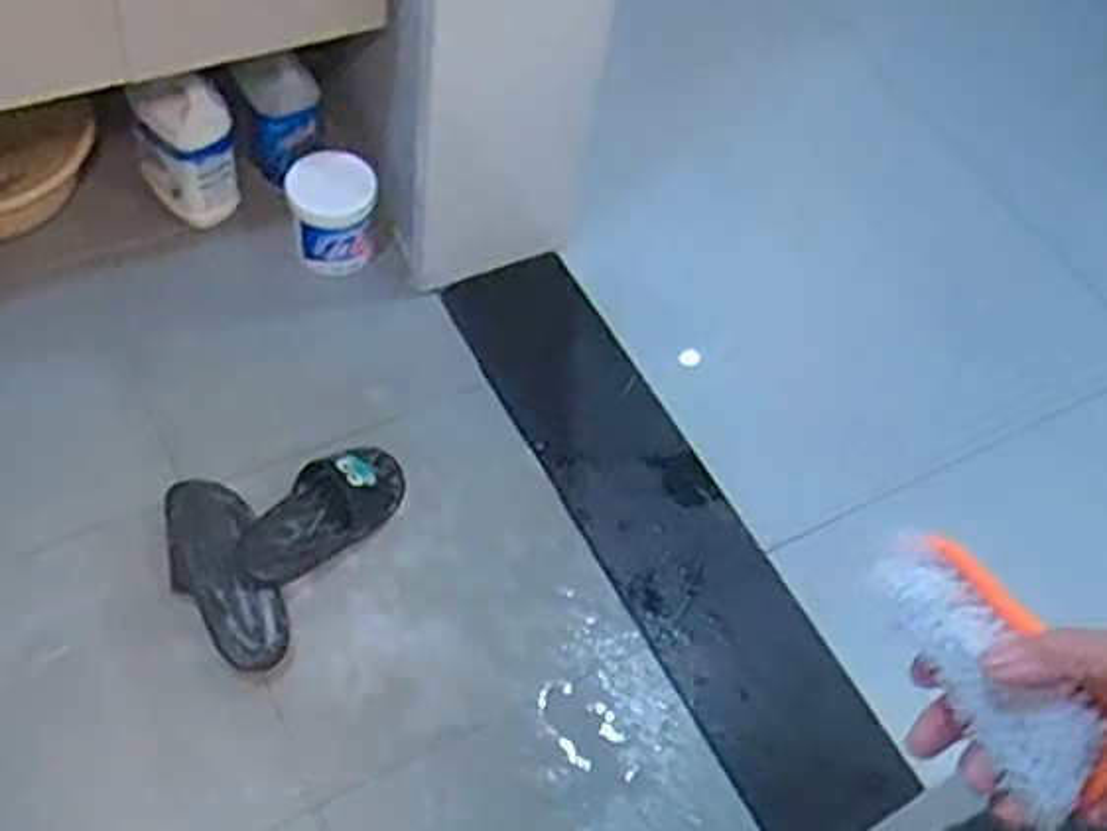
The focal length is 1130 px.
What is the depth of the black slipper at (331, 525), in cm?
130.7
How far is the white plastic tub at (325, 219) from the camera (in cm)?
150.7
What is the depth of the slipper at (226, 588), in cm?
125.0
